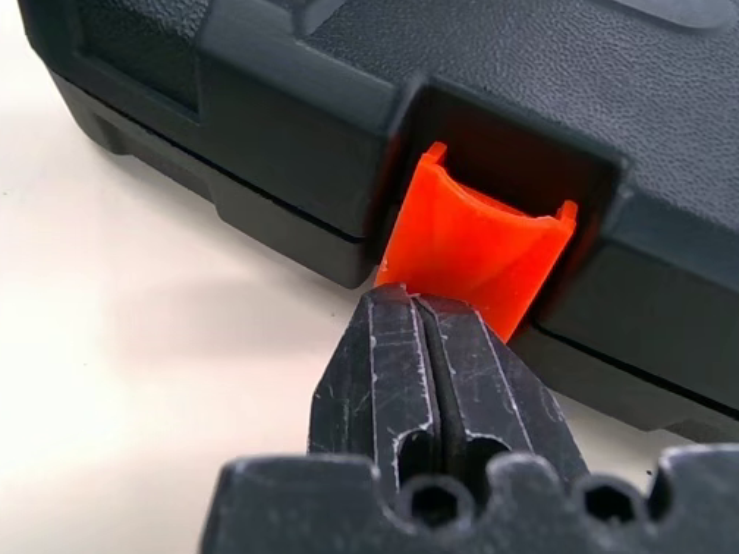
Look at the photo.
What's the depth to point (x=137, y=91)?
11.3cm.
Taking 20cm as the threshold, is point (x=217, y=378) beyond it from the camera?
No.
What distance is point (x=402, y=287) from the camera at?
10.0cm.
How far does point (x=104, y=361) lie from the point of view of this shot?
12.7cm.
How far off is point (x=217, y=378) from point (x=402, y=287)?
5.2cm.
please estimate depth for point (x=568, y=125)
8.9cm.
